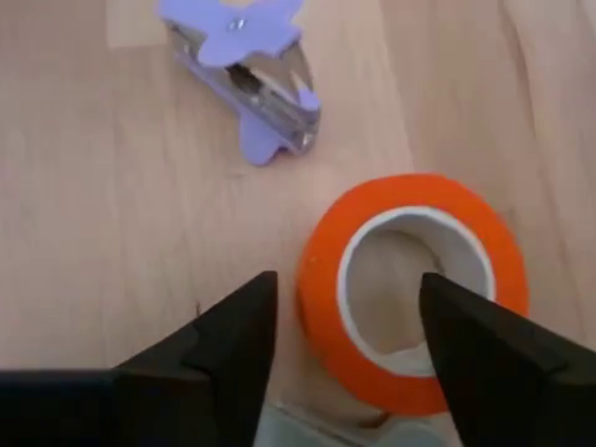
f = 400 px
If you edit the photo so the orange tape roll near <421, 205> and the purple staple remover near <236, 42> trade places, would the purple staple remover near <236, 42> then be on the left or right of the orange tape roll near <421, 205>?
Right.
If the purple staple remover near <236, 42> started tipping sideways toward the orange tape roll near <421, 205>, which side of the purple staple remover near <236, 42>, right or left as the camera sees it, would need a brace?
Right.
If you swept your eyes up from the bottom edge of the picture, which of the orange tape roll near <421, 205> or the purple staple remover near <236, 42> would you come to first?
The orange tape roll.
With y pointing up, when moving the mouse from the purple staple remover near <236, 42> to the orange tape roll near <421, 205>, is the vertical offset positive or negative?
Negative.
